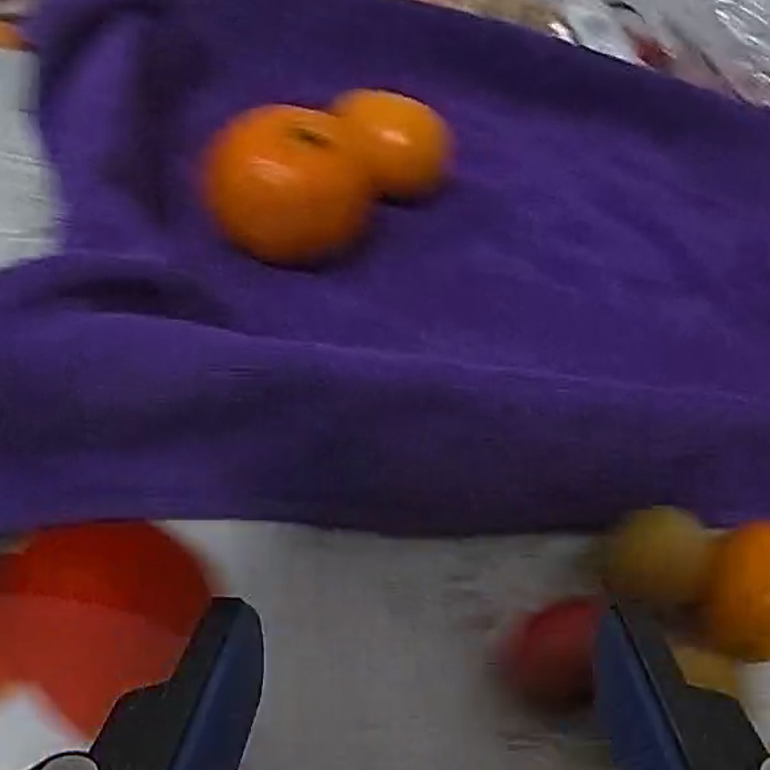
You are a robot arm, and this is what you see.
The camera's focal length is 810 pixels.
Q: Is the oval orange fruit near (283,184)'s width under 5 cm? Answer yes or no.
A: yes
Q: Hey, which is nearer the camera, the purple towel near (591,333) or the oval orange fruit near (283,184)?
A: the oval orange fruit
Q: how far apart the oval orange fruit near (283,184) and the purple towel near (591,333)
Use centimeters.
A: 10.1 cm
